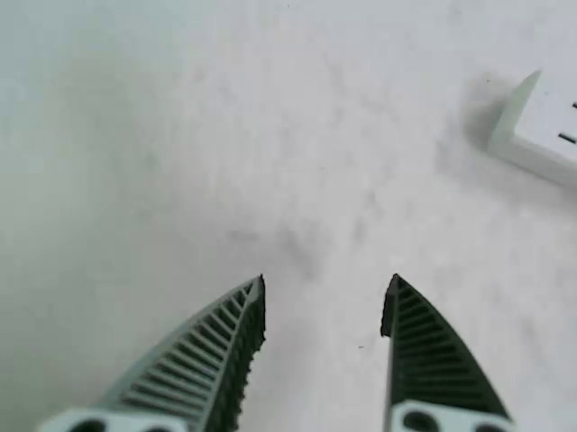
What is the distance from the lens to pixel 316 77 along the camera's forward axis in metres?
0.18

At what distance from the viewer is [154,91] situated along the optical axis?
0.681ft

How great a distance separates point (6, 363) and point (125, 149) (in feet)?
0.40

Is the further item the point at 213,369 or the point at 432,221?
the point at 432,221

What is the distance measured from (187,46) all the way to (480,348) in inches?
7.59

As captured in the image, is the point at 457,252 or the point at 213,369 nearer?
the point at 213,369

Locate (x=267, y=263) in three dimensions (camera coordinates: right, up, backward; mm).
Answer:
(-10, -20, -183)

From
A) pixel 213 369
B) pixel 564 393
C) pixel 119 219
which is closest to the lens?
pixel 213 369

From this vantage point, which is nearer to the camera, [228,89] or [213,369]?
[213,369]

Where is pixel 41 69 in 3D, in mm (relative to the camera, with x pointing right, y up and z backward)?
(-134, 81, -221)

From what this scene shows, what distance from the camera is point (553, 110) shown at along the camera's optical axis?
6.13 inches

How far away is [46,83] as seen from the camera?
220 mm

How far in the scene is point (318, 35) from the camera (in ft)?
0.62

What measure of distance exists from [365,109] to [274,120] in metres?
0.04

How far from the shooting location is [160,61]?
20.9cm

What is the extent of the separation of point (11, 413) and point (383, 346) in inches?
7.16

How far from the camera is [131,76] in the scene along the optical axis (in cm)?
21.1

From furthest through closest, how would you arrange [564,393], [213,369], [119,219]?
[119,219]
[564,393]
[213,369]

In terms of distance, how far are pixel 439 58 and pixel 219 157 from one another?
107 millimetres

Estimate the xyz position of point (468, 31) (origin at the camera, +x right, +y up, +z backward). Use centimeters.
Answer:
(7.6, 7.9, -17.3)

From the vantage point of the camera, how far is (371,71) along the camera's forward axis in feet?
0.59

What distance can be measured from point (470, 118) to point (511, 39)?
0.120 feet

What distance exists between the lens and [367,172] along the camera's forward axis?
0.584 ft
